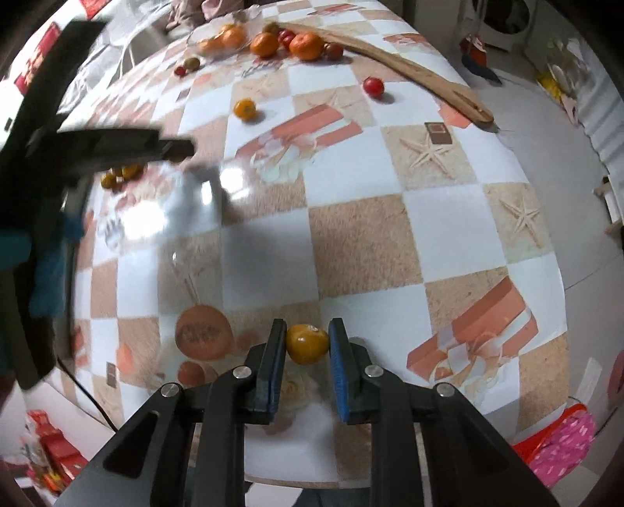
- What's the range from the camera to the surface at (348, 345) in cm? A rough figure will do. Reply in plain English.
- The surface at (348, 345) is at a depth of 9 cm.
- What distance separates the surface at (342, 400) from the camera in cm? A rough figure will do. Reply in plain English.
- In camera coordinates, the surface at (342, 400) has a depth of 7 cm.
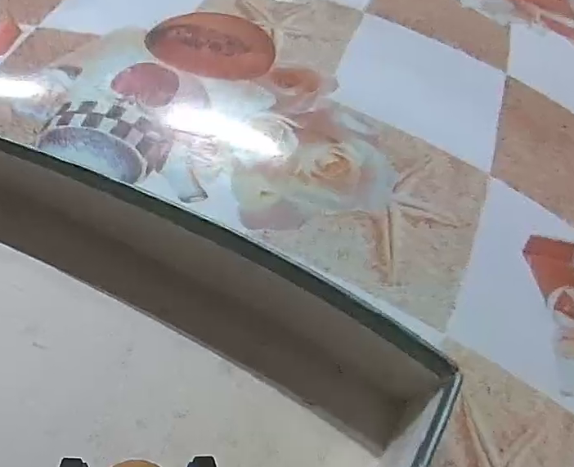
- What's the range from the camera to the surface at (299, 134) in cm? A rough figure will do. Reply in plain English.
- The surface at (299, 134) is at a depth of 17 cm.
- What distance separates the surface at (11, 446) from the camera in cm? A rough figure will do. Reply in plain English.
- In camera coordinates, the surface at (11, 446) has a depth of 11 cm.
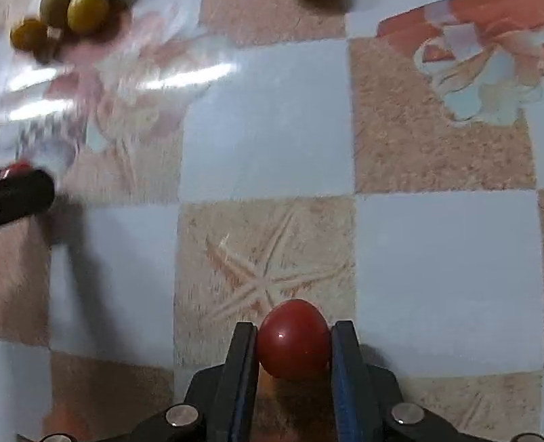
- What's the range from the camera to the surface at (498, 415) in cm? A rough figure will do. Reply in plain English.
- The surface at (498, 415) is at a depth of 11 cm.
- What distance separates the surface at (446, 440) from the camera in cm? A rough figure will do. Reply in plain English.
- In camera coordinates, the surface at (446, 440) has a depth of 6 cm.
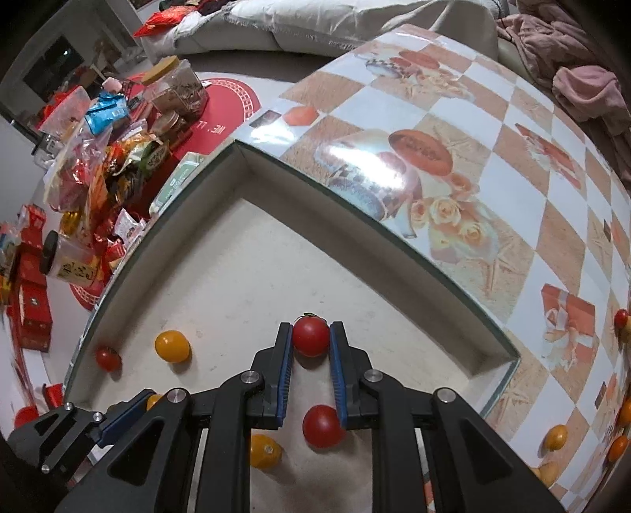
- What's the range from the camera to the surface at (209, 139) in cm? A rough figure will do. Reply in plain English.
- The surface at (209, 139) is at a depth of 46 cm.
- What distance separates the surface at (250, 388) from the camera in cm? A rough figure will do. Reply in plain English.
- In camera coordinates, the surface at (250, 388) has a depth of 7 cm.
